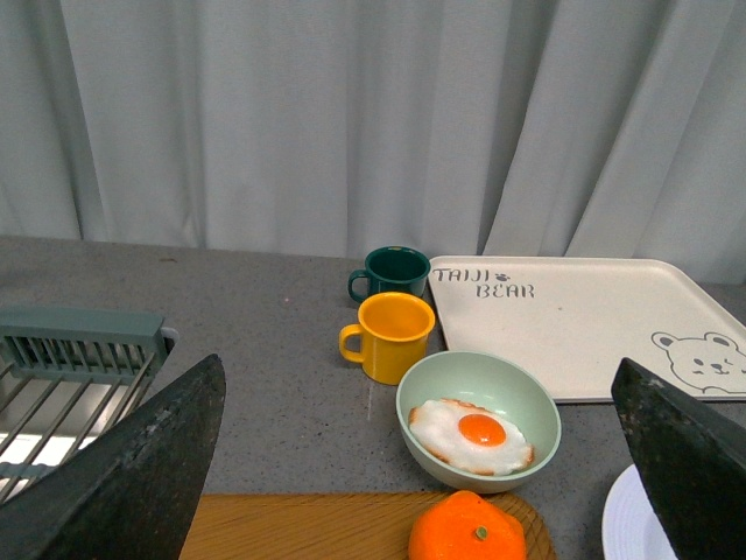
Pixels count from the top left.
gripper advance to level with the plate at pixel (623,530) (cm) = 12
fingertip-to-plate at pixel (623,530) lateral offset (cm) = 17 right
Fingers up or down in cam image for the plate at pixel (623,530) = down
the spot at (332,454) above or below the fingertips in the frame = below
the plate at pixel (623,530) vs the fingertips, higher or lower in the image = lower
